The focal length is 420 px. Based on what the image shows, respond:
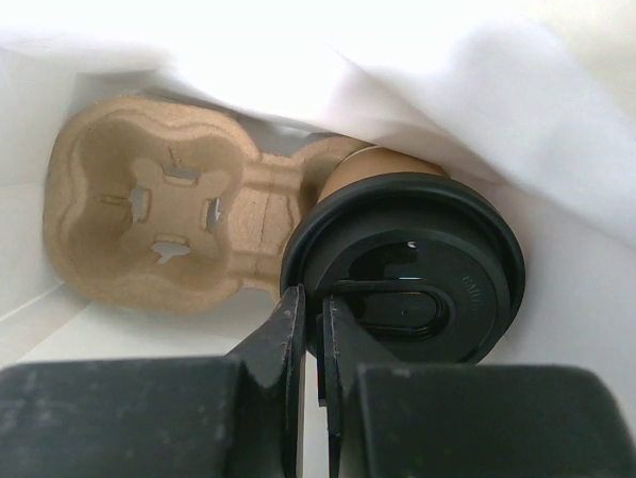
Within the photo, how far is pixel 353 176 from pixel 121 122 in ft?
0.410

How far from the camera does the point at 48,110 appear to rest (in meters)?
0.196

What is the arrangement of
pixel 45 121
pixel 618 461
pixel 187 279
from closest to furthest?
1. pixel 618 461
2. pixel 45 121
3. pixel 187 279

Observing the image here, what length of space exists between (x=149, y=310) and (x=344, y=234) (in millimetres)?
160

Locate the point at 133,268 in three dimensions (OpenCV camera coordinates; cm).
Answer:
(-10.6, 1.7, 23.9)

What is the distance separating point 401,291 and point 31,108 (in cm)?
17.9

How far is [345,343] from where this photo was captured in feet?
0.289

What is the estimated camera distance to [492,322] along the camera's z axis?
14.5 centimetres

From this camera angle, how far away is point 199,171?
0.235 meters

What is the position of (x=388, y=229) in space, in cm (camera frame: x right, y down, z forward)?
(2.2, -0.3, 12.8)

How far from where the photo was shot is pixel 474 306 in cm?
14.1

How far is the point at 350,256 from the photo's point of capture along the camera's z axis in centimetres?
13.2

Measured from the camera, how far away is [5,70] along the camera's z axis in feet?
0.553

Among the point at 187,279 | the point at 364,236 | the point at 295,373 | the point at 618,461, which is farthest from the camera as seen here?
the point at 187,279

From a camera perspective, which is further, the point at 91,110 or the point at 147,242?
the point at 147,242

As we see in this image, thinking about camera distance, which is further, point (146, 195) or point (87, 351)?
point (146, 195)

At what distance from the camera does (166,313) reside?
0.828ft

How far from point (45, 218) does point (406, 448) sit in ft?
0.795

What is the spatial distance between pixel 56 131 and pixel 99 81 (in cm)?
3.5

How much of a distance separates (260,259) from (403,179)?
0.119m

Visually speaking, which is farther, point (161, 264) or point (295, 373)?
point (161, 264)

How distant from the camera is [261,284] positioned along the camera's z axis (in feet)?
0.784

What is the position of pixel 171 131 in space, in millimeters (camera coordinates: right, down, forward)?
(-73, -54, 209)
